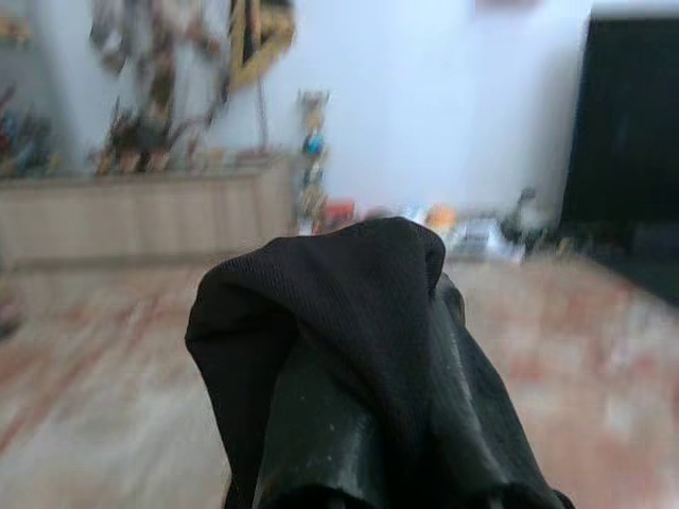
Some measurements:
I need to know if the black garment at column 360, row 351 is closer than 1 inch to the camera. No
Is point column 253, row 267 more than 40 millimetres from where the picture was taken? Yes
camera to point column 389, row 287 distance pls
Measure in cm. Its depth is about 6.7 centimetres.
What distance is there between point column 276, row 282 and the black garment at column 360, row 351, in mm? My estimate is 19 millimetres.
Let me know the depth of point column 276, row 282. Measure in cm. Depth: 7.0 centimetres.
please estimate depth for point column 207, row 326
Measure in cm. Maybe 8.6 centimetres.
